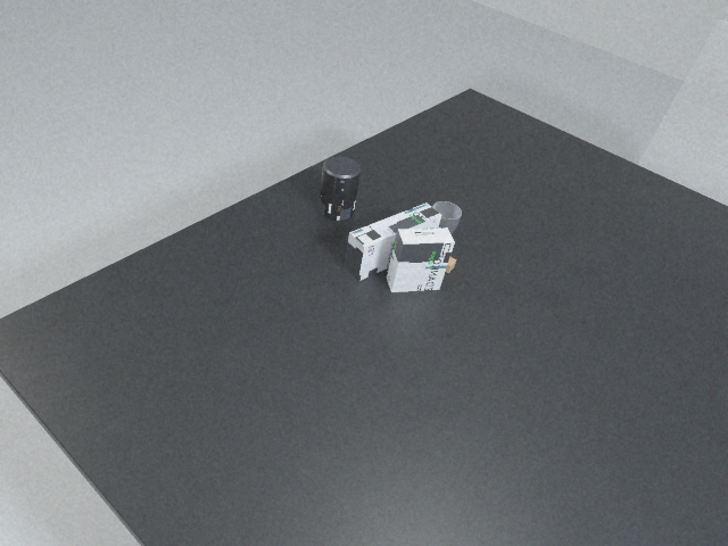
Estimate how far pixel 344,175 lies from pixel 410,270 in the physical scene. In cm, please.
23.1
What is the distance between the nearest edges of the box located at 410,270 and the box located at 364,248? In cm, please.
1.8
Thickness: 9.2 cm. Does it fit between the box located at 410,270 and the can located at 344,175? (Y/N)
Y.
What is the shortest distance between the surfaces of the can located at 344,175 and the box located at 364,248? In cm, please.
10.9
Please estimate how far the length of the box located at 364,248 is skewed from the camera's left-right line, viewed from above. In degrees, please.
38
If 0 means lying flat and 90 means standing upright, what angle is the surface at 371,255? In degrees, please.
90
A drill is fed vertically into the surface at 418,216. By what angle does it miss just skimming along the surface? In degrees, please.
89
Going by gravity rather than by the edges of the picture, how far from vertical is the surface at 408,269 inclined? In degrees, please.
0
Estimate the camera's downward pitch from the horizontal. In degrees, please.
43
